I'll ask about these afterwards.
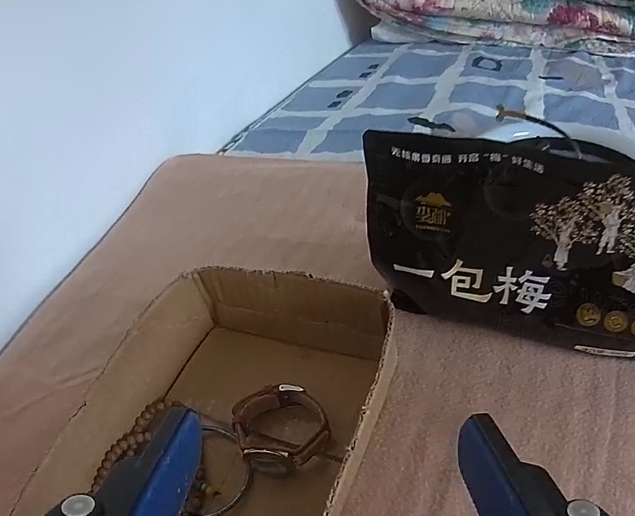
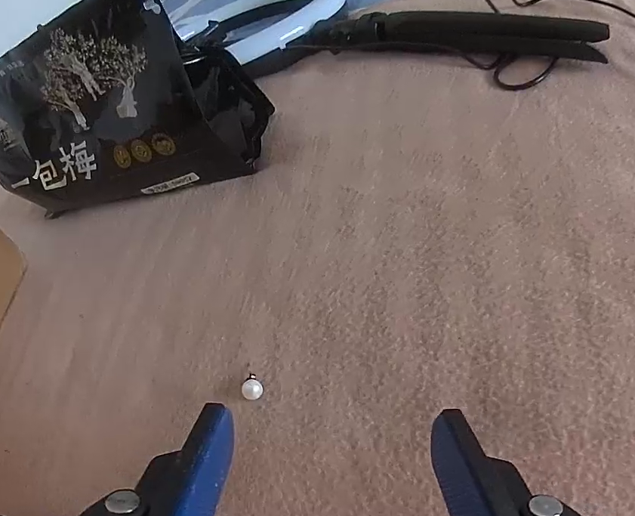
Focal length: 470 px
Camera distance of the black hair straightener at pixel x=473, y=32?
281 millimetres
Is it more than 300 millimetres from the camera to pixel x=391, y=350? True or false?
false
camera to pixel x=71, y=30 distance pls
223 millimetres
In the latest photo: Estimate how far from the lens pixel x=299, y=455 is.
161 millimetres
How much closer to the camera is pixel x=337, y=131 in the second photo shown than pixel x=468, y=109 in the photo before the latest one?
346 millimetres
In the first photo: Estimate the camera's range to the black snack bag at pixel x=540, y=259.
272 millimetres
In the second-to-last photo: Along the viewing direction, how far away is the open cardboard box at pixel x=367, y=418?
226 millimetres
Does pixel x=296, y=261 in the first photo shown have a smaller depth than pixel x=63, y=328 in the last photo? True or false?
false
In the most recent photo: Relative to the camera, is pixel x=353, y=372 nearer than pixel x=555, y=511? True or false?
false
